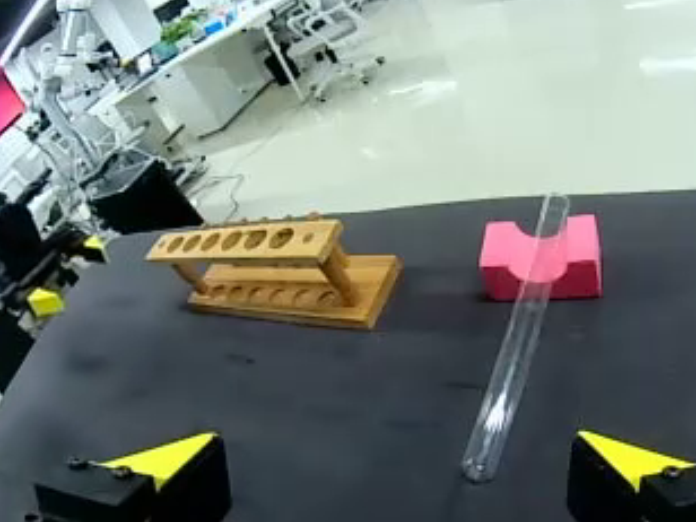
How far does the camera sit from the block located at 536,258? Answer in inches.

12.0 inches, roughly.

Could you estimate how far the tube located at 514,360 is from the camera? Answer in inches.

The camera is 11.3 inches from the tube located at 514,360.

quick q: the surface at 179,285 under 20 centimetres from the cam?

no

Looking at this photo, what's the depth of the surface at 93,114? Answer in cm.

It's roughly 381.0 centimetres from the lens.

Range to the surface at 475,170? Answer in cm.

It's 184.7 centimetres away.

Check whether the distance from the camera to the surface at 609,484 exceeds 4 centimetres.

yes

